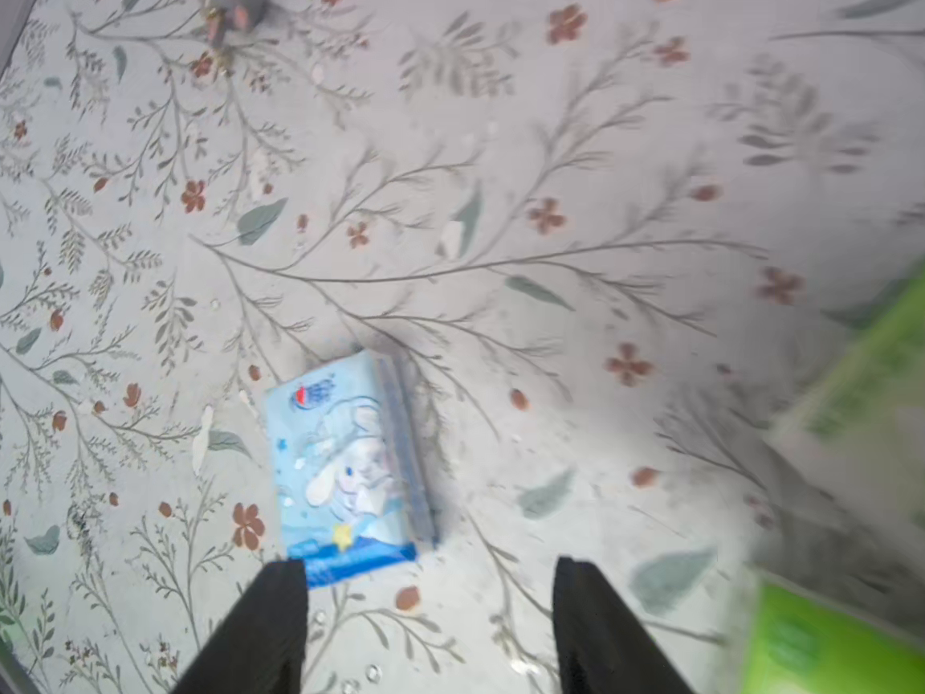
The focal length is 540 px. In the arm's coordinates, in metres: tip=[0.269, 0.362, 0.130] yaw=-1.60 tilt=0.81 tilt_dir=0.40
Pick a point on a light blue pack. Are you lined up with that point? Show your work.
Light blue pack: at (356, 524)
Where the gripper would land if it went straight down: (554, 517)
Error right in the image ≈ -0.066 m
Error up in the image ≈ -0.002 m
Image right, in the arm's axes = (cos(yaw), sin(yaw)) = (cos(-1.60), sin(-1.60)) = (-0.029, -1.000)
Image up, in the arm's axes = (-sin(yaw), cos(yaw)) = (1.000, -0.029)
Move = error right · image right + error up · image up = -0.066 · (-0.029, -1.000) + (-0.002) · (1.000, -0.029) = (0.000, 0.066) m
New position = tip + move = (0.269, 0.362) + (0.000, 0.066) = (0.269, 0.428) m
Length of the move = √(0.000² + 0.066²) = 0.066 m
Lined up (within 0.02 m)? 0.066 ≥ 0.02, so no
